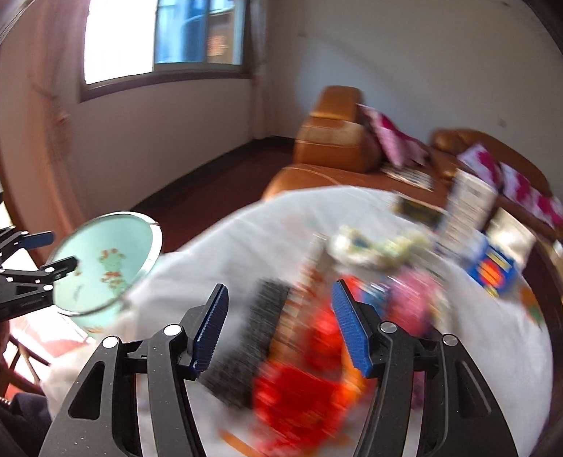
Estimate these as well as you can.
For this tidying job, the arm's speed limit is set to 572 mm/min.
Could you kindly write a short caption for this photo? A gripper's view of a cluttered table in a living room.
Tell me how far into the scene the point located at x=259, y=336 sits, measured from the camera. Give it in centimeters. Tell me briefly. Approximately 16.0 cm.
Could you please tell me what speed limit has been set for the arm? The arm's speed limit is set to 572 mm/min.
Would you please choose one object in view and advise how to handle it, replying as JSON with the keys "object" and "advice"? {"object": "pale green basin", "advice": "Grip the rim gently and keep it steady so that it does not tip."}
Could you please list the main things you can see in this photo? I can see a white-covered table with a blurry pile of colourful items, a pale green basin, a brown leather sofa with cushions, a window and black gripper parts.
